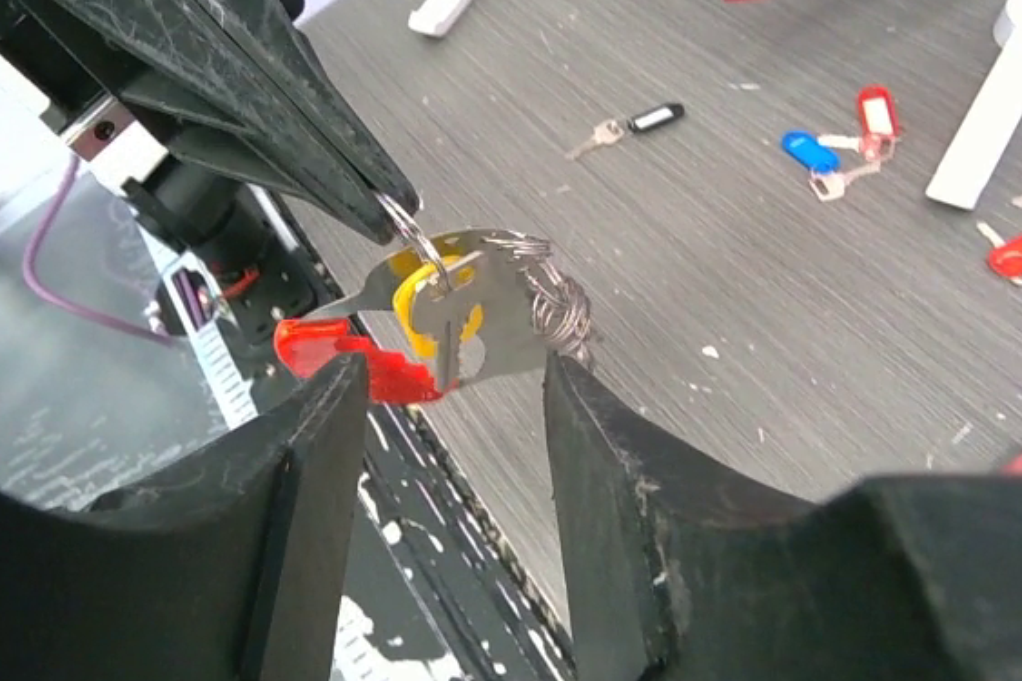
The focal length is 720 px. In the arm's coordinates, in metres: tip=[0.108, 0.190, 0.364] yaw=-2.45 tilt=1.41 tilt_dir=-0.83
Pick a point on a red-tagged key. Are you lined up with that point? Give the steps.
Red-tagged key: at (387, 365)
Spot straight below the gripper: (620, 586)
Offset right in the image ≈ -0.026 m
Offset up in the image ≈ 0.015 m
Image right, in the arm's axes = (cos(yaw), sin(yaw)) = (cos(-2.45), sin(-2.45)) = (-0.770, -0.638)
Image up, in the arm's axes = (-sin(yaw), cos(yaw)) = (0.638, -0.770)
Move = offset right × image right + offset up × image up = -0.026 × (-0.770, -0.638) + 0.015 × (0.638, -0.770) = (0.030, 0.005) m
New position = tip + move = (0.108, 0.190) + (0.030, 0.005) = (0.138, 0.195) m
Distance to move = √(0.030² + 0.005²) = 0.030 m
Lined up (within 0.02 m)? 0.030 ≥ 0.02, so no
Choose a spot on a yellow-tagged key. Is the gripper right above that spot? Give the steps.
Yellow-tagged key: at (423, 344)
Spot straight below the gripper: (620, 586)
Offset right in the image ≈ -0.015 m
Offset up in the image ≈ 0.018 m
Image right, in the arm's axes = (cos(yaw), sin(yaw)) = (cos(-2.45), sin(-2.45)) = (-0.770, -0.638)
Image up, in the arm's axes = (-sin(yaw), cos(yaw)) = (0.638, -0.770)
Move = offset right × image right + offset up × image up = -0.015 × (-0.770, -0.638) + 0.018 × (0.638, -0.770) = (0.023, -0.004) m
New position = tip + move = (0.108, 0.190) + (0.023, -0.004) = (0.131, 0.186) m
Distance to move = √(0.023² + (-0.004)²) = 0.023 m
Lined up (within 0.02 m)? 0.023 ≥ 0.02, so no
